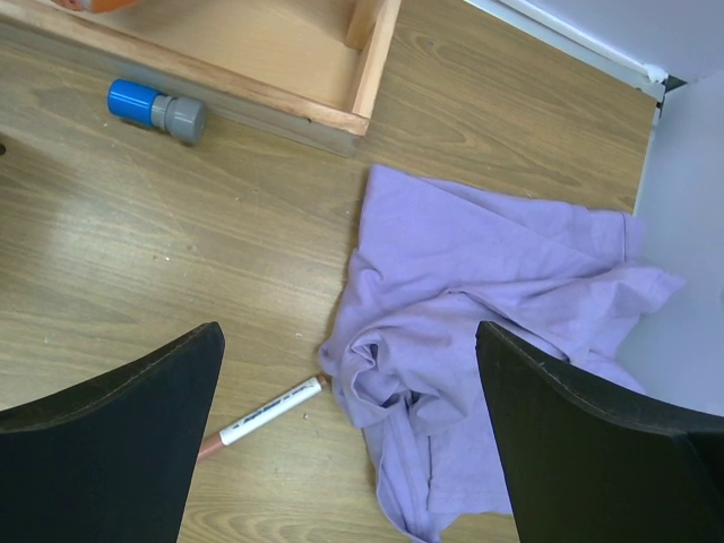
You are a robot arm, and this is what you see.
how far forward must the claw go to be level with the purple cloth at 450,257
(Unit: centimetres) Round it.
18 cm along the approach axis.
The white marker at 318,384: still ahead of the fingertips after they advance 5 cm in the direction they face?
Yes
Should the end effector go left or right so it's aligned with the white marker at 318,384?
For the white marker at 318,384, it's left.
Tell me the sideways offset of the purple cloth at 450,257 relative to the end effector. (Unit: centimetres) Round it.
Maybe 8 cm to the right.
